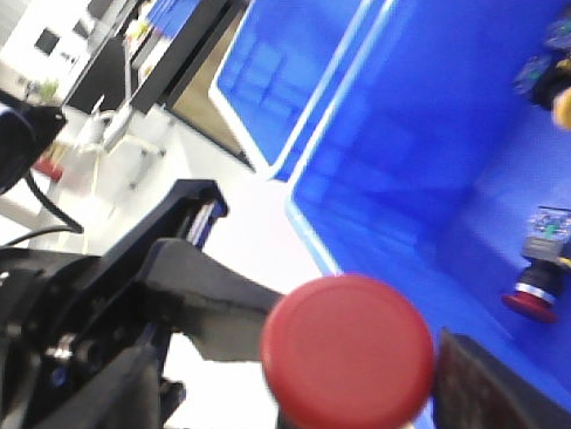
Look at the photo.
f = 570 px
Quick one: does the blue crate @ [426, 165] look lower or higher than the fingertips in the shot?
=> In the shot, the blue crate @ [426, 165] appears higher than the fingertips.
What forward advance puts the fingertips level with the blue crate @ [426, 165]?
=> Around 39.9 centimeters to go.
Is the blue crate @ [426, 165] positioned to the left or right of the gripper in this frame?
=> Right, I think.
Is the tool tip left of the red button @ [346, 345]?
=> Yes
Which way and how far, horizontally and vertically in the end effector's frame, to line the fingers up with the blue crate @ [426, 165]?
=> Go 12.5 centimeters to the right and 5.8 centimeters down.
